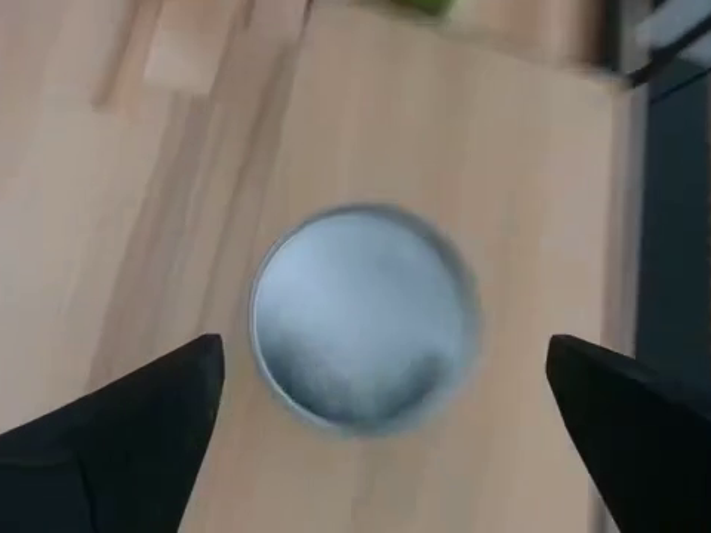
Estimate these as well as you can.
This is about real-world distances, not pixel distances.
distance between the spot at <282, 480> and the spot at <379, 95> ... 20.4 cm.
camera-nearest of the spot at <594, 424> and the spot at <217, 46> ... The spot at <594, 424>.
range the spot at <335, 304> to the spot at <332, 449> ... 11.2 cm.
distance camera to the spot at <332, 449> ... 22.6 cm.
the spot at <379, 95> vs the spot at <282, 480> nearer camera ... The spot at <282, 480>.
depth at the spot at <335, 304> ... 14.3 cm.
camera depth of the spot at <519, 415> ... 24.6 cm.
